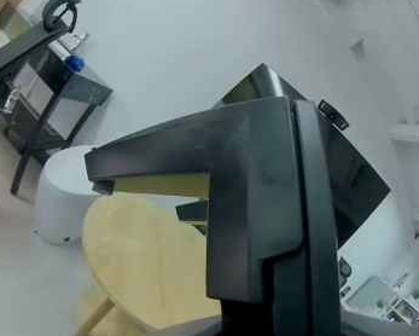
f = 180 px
Q1. distance camera the spot at column 210, row 95
(Unit: meters)
A1. About 1.32 metres.

Q2. which is deeper the spot at column 192, row 68 or the spot at column 172, row 292
A2. The spot at column 192, row 68.

Q3. What distance is the spot at column 385, row 73 from the camera at? (Unit: meters)
A3. About 1.20 metres.

Q4. Which is the closer of the two, the spot at column 211, row 85 or the spot at column 162, row 266?
A4. The spot at column 162, row 266.

Q5. Estimate the distance between the camera and the spot at column 408, row 248. (Unit: meters)
A5. About 1.80 metres.

Q6. The spot at column 408, row 248 is how far from the spot at column 385, row 73? (Unit: meters)
A6. About 3.14 metres.

Q7. Between the spot at column 162, row 266 and the spot at column 211, row 85, what's the distance? (Unit: meters)
A7. About 1.20 metres.

